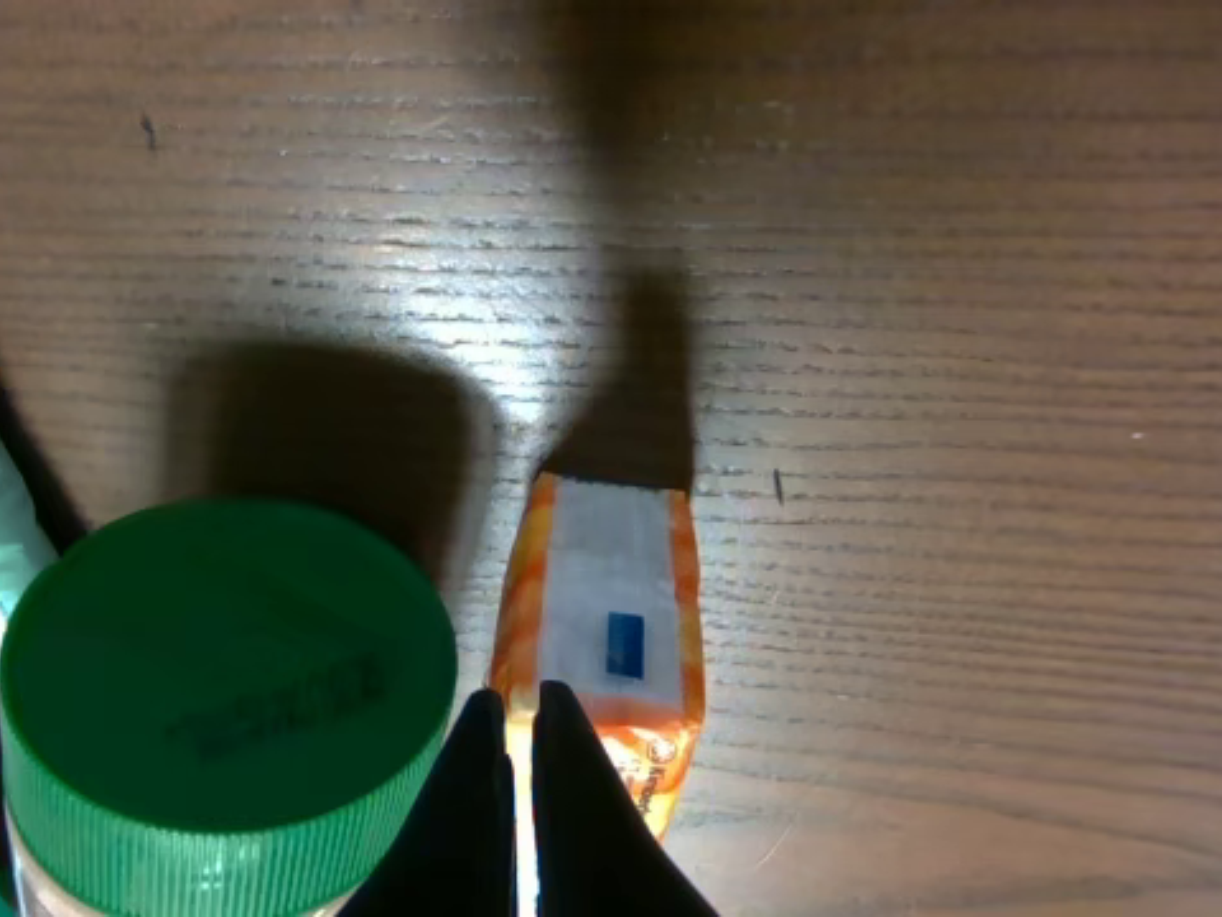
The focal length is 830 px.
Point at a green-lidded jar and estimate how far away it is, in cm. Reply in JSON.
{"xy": [225, 671], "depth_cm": 11.7}
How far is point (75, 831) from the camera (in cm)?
10.2
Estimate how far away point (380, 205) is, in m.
0.121
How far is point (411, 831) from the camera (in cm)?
6.8
